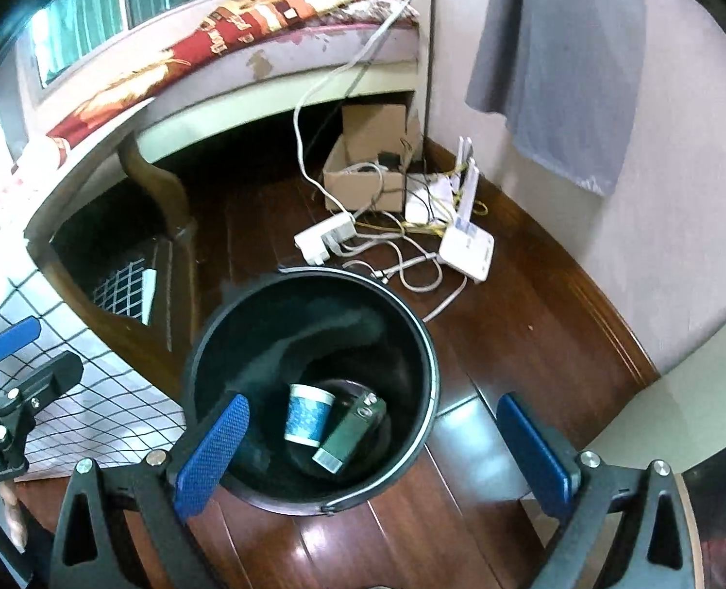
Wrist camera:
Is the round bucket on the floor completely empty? No
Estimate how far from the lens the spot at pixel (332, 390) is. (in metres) 0.453
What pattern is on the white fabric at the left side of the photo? A grid of dark lines
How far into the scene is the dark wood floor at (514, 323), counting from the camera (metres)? 0.531
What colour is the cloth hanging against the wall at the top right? Grey
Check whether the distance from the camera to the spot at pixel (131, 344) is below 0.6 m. yes
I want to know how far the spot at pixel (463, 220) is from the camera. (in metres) 0.641
